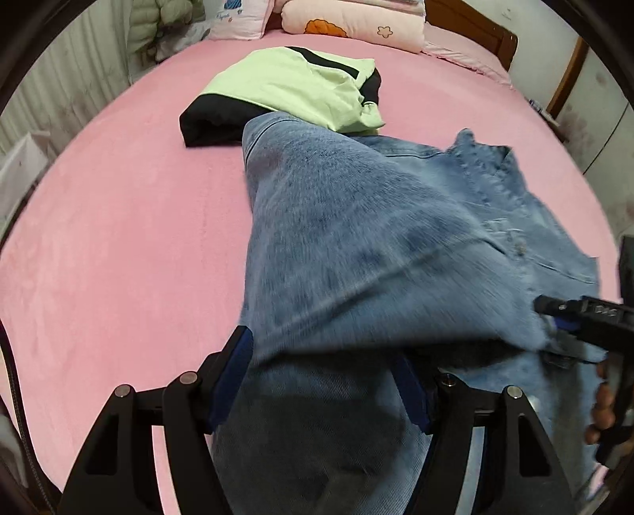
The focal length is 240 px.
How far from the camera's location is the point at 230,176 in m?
0.242

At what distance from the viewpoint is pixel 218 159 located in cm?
25.6

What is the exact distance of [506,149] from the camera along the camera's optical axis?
28.2 cm

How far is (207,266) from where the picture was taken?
19.4cm

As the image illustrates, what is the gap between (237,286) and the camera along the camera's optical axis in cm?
18.8

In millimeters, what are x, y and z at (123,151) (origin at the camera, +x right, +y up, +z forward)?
(-321, 194, 276)

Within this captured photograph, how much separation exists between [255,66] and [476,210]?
0.401 meters

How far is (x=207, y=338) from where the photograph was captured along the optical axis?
166 mm

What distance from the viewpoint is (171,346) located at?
15.9 centimetres

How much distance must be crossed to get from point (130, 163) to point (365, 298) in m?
0.369

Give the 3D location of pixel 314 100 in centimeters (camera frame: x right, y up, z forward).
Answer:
(-0.3, 20.0, 24.3)

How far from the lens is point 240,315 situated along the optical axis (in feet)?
0.573

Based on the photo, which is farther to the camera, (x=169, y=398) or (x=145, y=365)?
(x=145, y=365)

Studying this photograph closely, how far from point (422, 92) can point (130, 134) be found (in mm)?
624

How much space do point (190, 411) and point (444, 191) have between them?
291 millimetres

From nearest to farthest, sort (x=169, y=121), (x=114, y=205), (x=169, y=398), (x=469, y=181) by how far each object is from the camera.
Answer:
(x=169, y=398)
(x=114, y=205)
(x=469, y=181)
(x=169, y=121)

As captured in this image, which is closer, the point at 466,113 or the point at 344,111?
the point at 344,111
